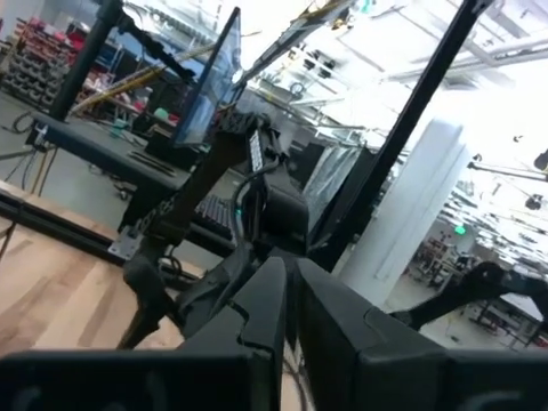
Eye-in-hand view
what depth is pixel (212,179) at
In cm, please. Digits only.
68.7
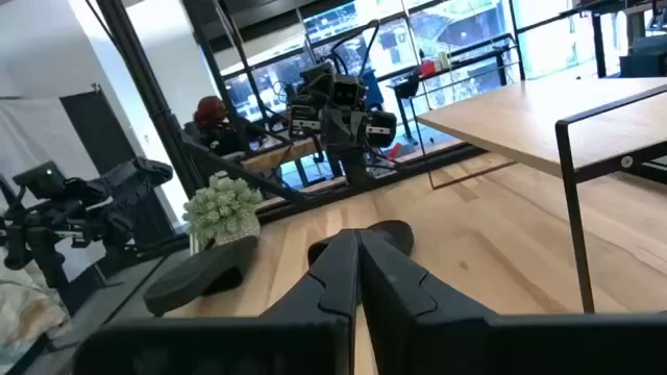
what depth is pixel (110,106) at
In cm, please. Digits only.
326.5
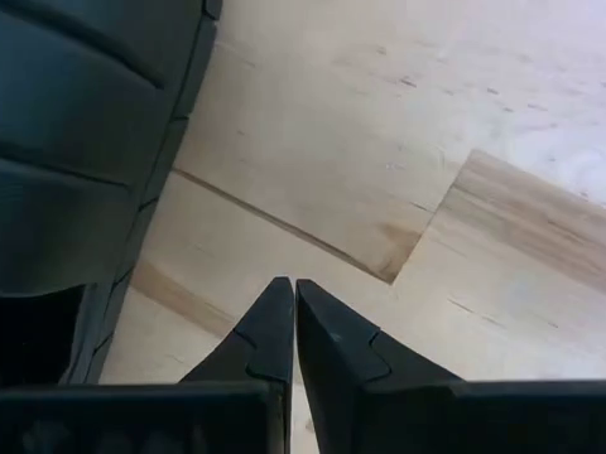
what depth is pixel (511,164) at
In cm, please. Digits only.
11.3
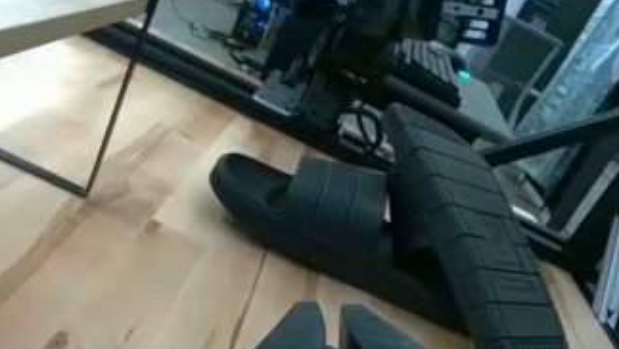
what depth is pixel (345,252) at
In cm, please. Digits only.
45.0
